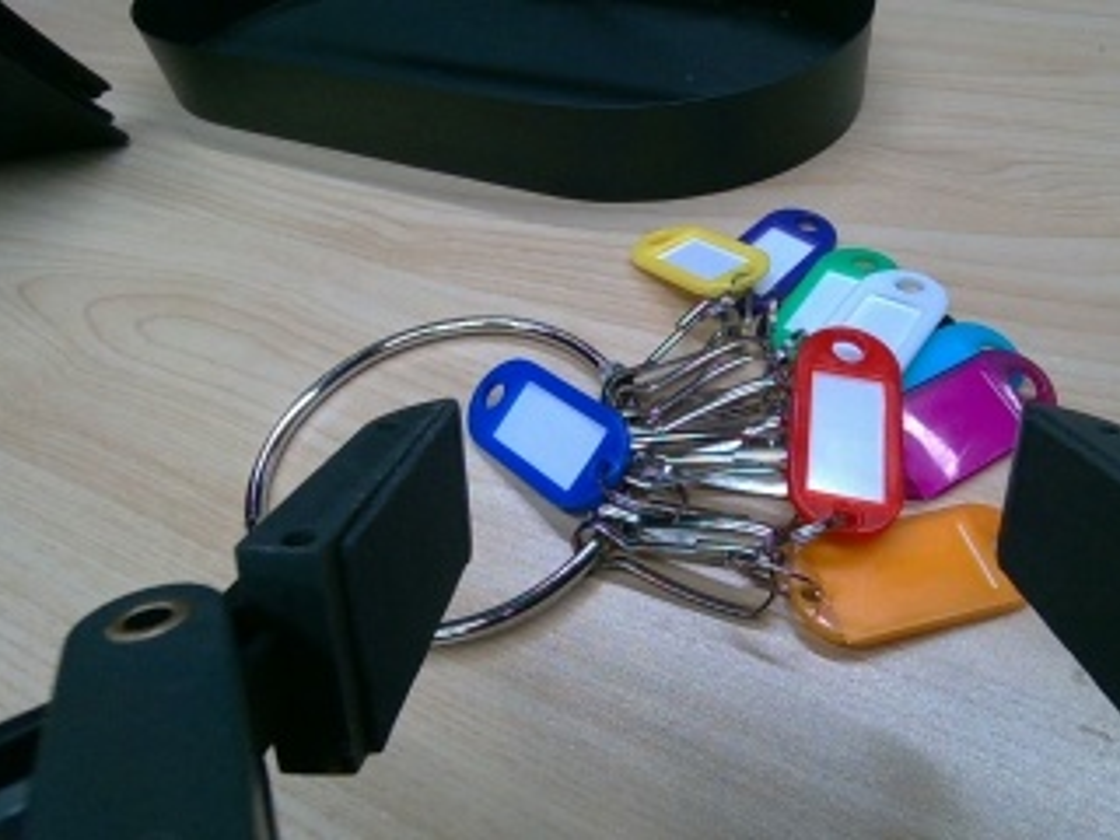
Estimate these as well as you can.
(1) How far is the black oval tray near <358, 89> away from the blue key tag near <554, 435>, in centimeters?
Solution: About 15.5 centimeters.
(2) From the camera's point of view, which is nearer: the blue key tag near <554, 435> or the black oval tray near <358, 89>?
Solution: Should be the blue key tag.
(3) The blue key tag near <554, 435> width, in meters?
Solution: About 0.020 meters, judging by the image.
